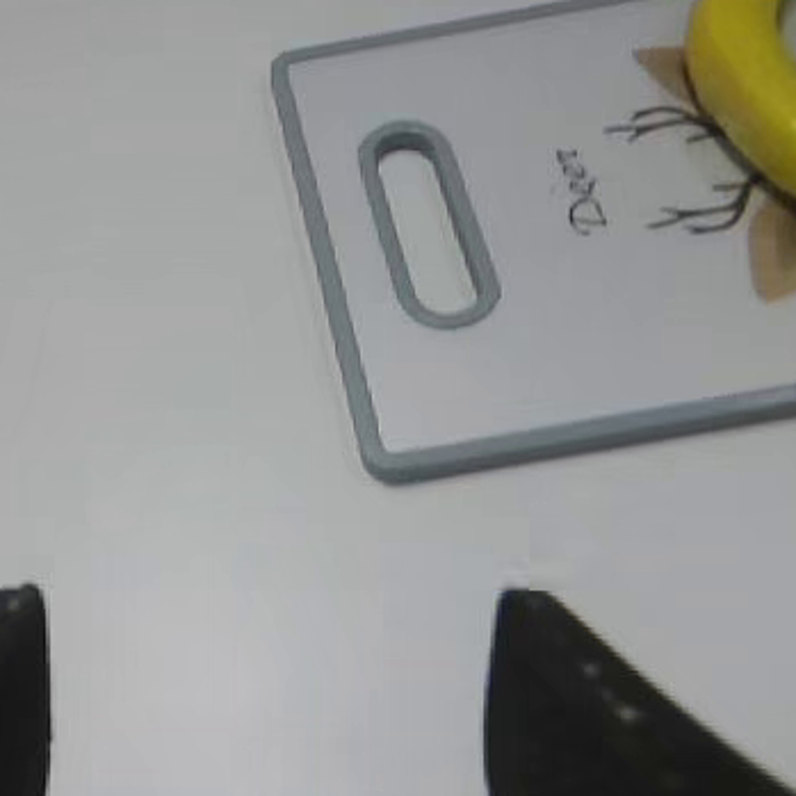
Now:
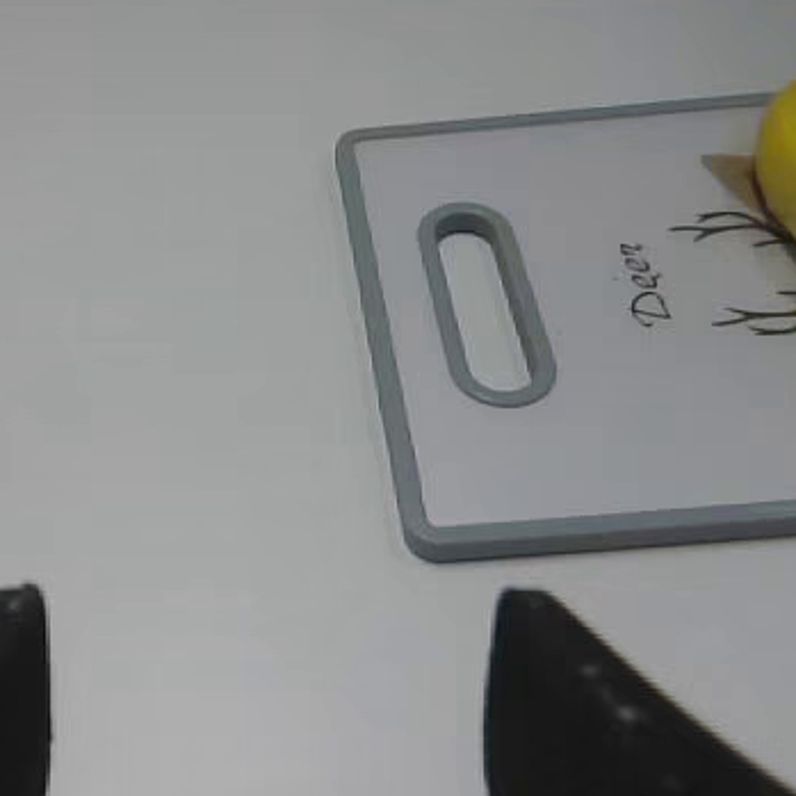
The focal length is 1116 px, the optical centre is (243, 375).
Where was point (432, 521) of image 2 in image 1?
[389, 447]
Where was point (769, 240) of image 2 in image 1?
[701, 134]
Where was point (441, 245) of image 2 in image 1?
[381, 167]
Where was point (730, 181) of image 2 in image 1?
[662, 75]
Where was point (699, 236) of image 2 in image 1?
[632, 135]
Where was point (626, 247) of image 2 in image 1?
[562, 153]
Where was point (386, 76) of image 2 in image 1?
out of view
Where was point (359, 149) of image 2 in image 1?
[292, 71]
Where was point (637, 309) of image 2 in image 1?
[575, 216]
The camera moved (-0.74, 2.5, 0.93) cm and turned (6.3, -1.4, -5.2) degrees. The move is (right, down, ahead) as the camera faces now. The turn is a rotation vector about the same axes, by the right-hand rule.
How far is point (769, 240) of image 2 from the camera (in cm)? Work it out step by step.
Match in image 1: (701, 134)
Lens distortion: small
With the camera's turn undone = (701, 134) rotated by (-6.3, 1.4, 5.2) degrees = (740, 301)
Disparity in y = 301 − 240 = 61 px
Pixels from centre = 301 − 375 = -74 px
Depth = (focal length × move down − pixels from centre × move ahead) / disparity = (1116 × 2.5 − (-74) × 0.93) / 61 = (2790 − (-68.82)) / 61 = 2858.82 / 61 = 46.9 cm
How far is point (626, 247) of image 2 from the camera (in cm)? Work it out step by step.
Match in image 1: (562, 153)
Lens distortion: small
With the camera's turn undone = (562, 153) rotated by (-6.3, 1.4, 5.2) degrees = (600, 308)
Disparity in y = 308 − 247 = 61 px
Pixels from centre = 308 − 375 = -67 px
Depth = (focal length × move down − pixels from centre × move ahead) / disparity = (1116 × 2.5 − (-67) × 0.93) / 61 = (2790 − (-62.31)) / 61 = 2852.31 / 61 = 46.8 cm
